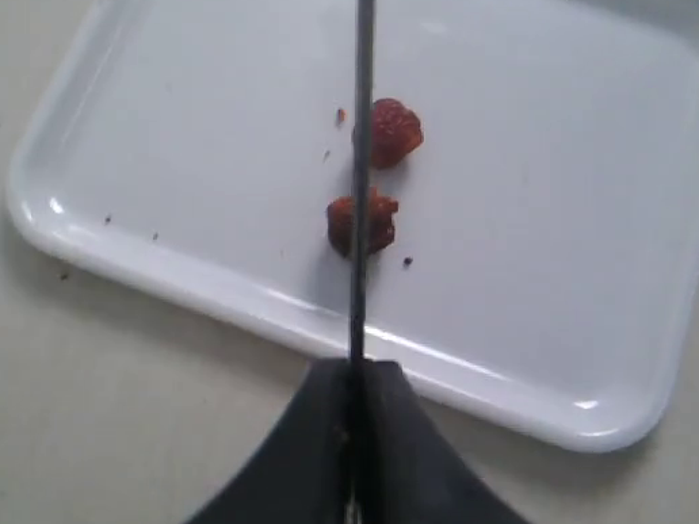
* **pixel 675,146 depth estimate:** 26.0 cm.
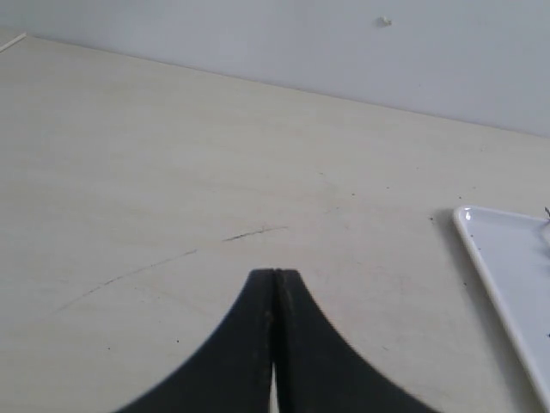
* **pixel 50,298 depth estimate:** 29.0 cm.
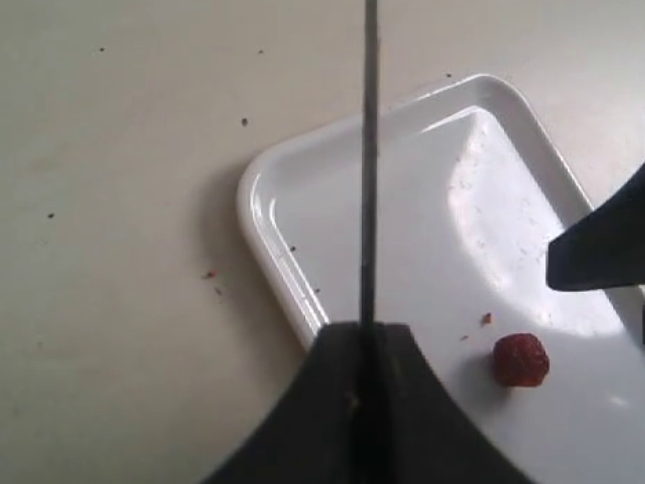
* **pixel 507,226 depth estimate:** 34.1 cm.
